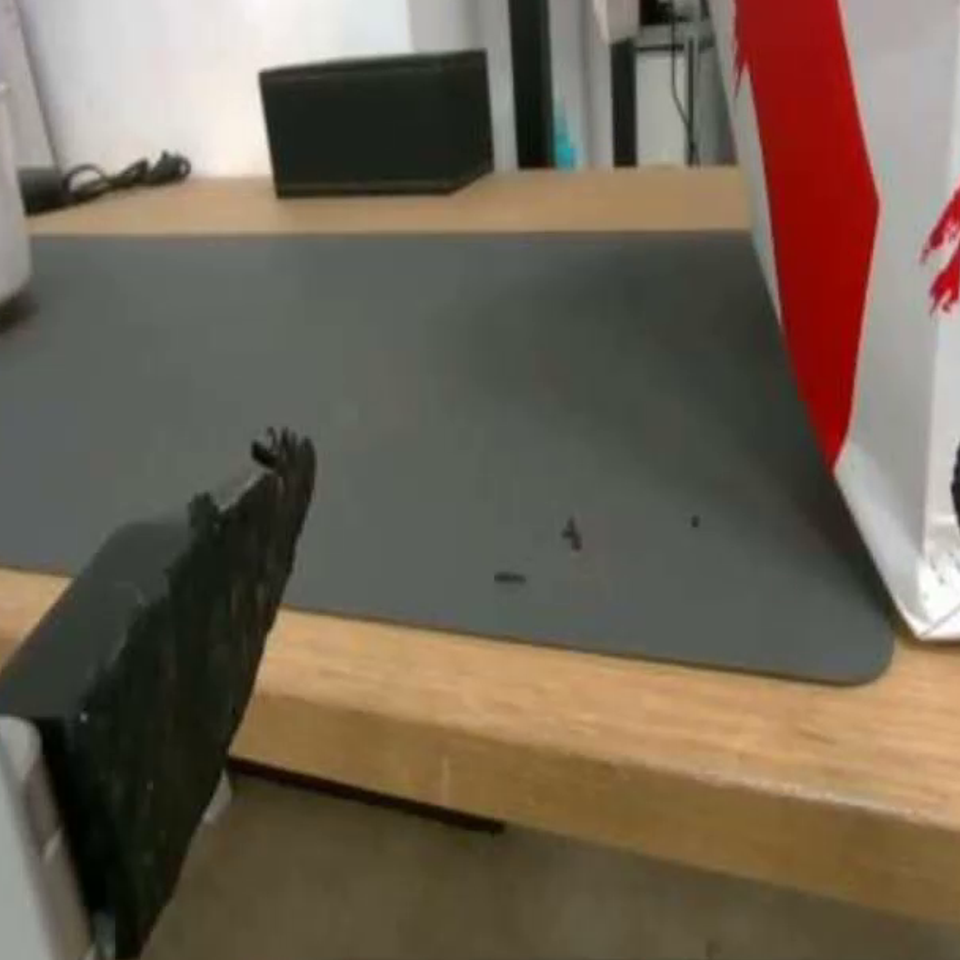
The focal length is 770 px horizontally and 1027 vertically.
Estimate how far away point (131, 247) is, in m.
0.68
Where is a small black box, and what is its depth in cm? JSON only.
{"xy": [362, 127], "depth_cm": 75.9}
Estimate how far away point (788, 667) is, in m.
0.23
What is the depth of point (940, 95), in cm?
19.5
